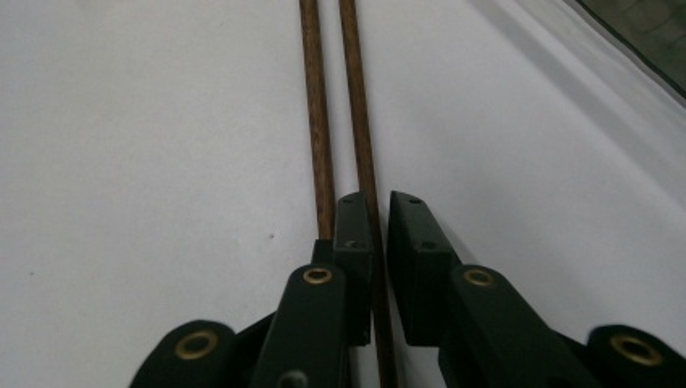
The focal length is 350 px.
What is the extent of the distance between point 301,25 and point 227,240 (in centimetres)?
8.8

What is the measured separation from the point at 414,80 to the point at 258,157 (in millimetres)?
63

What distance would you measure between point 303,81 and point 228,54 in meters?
0.032

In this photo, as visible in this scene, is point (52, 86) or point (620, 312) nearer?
point (620, 312)

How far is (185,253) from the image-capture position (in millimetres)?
111

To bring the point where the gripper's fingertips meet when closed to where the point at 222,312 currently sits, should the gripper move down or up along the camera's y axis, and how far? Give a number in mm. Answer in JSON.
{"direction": "down", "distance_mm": 29}

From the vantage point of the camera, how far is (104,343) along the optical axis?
103 millimetres

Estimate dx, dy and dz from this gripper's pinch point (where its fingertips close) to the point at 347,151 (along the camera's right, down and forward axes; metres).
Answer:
(-0.007, -0.021, 0.008)

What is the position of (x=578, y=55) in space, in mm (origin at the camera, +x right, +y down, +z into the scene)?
(88, -52, 130)

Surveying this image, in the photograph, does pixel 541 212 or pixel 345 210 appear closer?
pixel 345 210

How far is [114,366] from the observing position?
0.333 feet

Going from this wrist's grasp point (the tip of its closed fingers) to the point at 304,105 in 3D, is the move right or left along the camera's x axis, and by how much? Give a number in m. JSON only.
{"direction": "left", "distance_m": 0.022}

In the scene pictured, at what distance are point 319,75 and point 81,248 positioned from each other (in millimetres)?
99

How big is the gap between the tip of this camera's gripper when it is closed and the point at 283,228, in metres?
0.028

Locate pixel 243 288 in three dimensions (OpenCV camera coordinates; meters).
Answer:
(-0.030, 0.029, 0.107)

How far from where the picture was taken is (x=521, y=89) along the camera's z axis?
0.413 ft

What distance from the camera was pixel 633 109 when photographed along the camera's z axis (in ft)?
0.401

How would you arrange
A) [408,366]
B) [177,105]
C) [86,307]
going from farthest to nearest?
[177,105] > [86,307] > [408,366]

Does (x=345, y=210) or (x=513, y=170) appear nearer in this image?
(x=345, y=210)

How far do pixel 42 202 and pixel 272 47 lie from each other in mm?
97

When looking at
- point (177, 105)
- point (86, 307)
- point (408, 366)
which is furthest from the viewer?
point (177, 105)

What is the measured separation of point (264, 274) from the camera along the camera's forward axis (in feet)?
0.355

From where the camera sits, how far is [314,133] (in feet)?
0.400

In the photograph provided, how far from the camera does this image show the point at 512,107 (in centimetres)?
12.4

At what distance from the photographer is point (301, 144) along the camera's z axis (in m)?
0.122

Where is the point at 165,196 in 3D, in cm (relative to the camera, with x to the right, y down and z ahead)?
(-5.9, 0.1, 11.8)

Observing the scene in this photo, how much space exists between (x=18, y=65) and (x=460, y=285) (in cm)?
17.9
